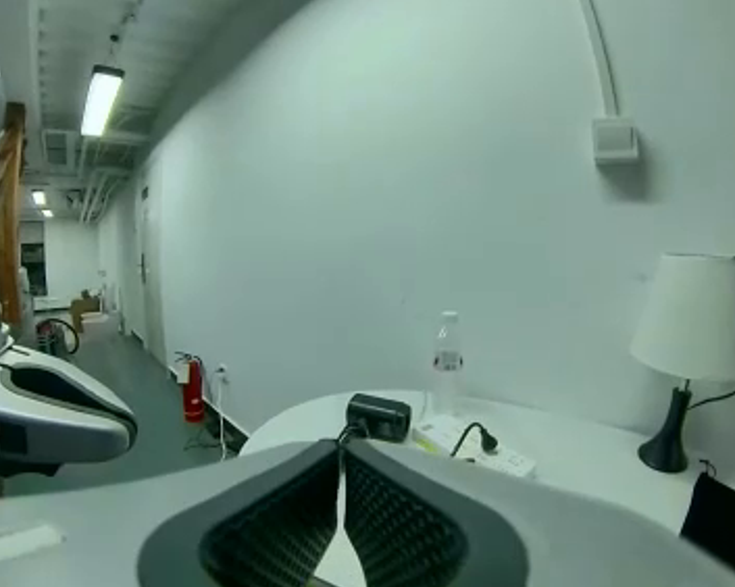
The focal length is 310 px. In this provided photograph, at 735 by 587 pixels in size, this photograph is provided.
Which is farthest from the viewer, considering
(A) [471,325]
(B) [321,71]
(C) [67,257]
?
(C) [67,257]

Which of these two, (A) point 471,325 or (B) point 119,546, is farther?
(A) point 471,325

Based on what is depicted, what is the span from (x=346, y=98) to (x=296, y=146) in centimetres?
28.3

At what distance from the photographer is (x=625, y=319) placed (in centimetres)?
53.7

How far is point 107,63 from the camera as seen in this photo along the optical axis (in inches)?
61.41

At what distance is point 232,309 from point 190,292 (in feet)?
2.18

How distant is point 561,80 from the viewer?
55.4cm

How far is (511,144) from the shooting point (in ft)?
2.13

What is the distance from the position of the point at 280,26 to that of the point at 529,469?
1.78 meters

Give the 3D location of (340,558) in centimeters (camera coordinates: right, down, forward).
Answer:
(-2.9, 32.5, 31.9)

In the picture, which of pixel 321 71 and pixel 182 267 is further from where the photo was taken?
pixel 182 267

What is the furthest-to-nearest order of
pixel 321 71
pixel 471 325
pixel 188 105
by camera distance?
1. pixel 188 105
2. pixel 321 71
3. pixel 471 325

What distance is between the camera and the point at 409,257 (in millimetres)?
856

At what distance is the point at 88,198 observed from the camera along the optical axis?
3581 millimetres

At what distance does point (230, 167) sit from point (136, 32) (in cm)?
128.6

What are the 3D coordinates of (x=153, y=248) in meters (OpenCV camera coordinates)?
(-2.043, -0.427, 2.619)

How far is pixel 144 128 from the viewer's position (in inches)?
104.28

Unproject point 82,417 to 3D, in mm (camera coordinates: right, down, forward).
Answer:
(-159, 71, 132)

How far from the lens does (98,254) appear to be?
4134 mm

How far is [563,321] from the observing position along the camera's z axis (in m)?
0.62

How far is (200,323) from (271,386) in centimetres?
86.2

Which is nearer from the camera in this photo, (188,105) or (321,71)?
(321,71)

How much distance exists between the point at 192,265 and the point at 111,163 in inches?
110.97
